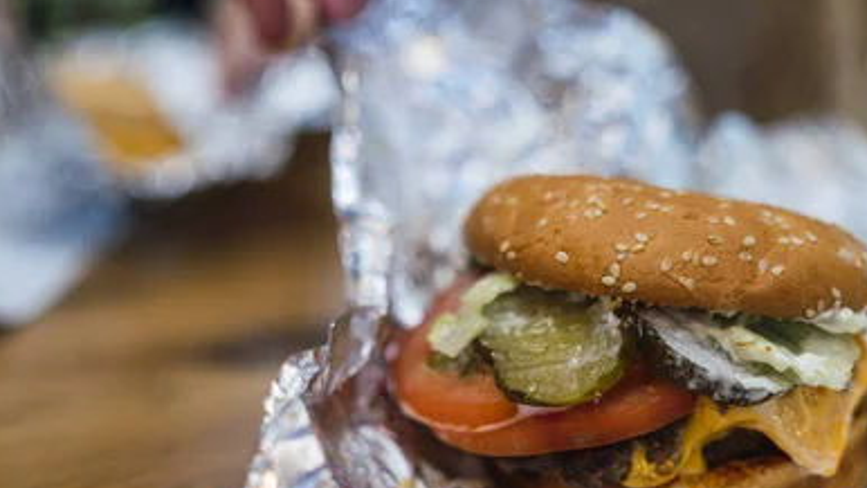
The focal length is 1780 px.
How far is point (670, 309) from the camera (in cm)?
46.6
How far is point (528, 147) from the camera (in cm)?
61.6
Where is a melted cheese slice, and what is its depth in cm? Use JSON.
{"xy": [773, 419], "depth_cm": 46.0}
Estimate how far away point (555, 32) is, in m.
0.635
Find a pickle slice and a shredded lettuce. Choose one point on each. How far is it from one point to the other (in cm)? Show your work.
Pickle slice: pixel (553, 347), depth ≈ 46.0 cm
Shredded lettuce: pixel (789, 349), depth ≈ 46.3 cm
Offset in the image plane ≈ 6.2 cm
Depth offset = 46.3 − 46.0 = 0.3 cm
Distance = √(offset in the image plane² + depth offset²) = √(6.2² + 0.3²) = 6.2 cm
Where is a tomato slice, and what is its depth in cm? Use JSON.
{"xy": [513, 421], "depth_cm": 46.6}
